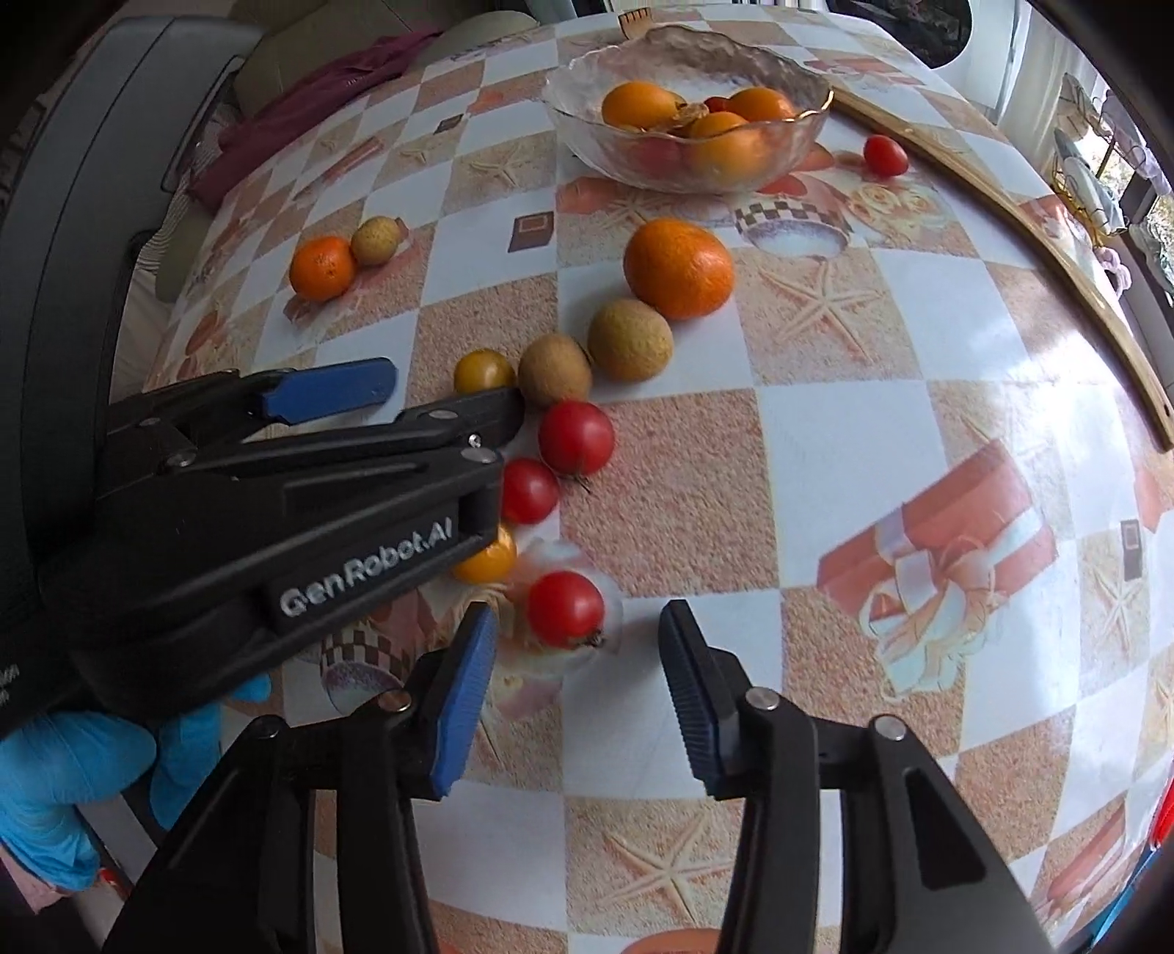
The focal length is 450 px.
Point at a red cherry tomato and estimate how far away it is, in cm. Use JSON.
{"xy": [564, 607], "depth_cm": 11.8}
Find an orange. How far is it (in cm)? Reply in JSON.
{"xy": [679, 266], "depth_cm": 12.0}
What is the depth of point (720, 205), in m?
0.156
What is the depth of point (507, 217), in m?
0.183
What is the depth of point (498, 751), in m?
0.129
